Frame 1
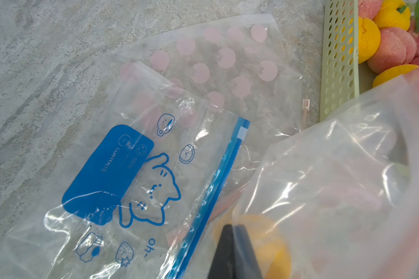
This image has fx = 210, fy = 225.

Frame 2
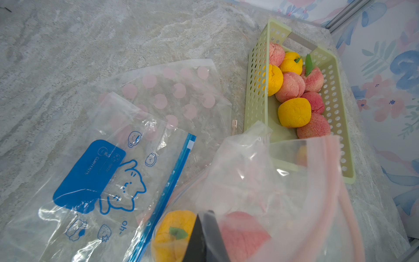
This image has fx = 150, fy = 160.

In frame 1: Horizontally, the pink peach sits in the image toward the right.
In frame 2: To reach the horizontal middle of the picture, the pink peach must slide left.
